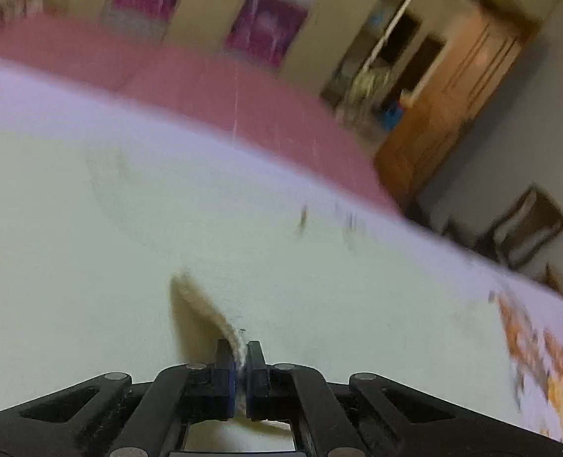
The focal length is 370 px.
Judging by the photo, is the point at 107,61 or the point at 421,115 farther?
the point at 421,115

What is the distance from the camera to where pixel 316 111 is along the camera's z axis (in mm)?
1658

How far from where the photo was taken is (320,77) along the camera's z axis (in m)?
2.352

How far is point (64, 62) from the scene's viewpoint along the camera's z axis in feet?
3.121

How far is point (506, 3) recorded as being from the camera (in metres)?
2.245

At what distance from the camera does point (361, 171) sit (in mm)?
1327

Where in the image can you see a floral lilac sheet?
(562,363)

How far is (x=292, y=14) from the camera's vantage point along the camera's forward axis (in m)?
2.036

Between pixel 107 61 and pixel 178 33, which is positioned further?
pixel 178 33

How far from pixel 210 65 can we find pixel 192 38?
2.459 feet

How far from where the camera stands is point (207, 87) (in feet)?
3.948

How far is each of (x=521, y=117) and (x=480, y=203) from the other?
30.75 inches

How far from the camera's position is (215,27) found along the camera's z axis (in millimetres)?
1994

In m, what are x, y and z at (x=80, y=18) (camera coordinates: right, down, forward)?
(-1.130, -1.287, 1.721)

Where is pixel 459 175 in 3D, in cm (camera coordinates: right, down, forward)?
(148.0, -46.2, 282.7)

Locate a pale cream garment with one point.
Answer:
[40, 240]

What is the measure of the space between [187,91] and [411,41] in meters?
5.469

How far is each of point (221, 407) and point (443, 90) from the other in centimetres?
343.6

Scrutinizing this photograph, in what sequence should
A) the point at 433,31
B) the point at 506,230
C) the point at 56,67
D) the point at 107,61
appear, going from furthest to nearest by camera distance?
the point at 433,31, the point at 506,230, the point at 107,61, the point at 56,67
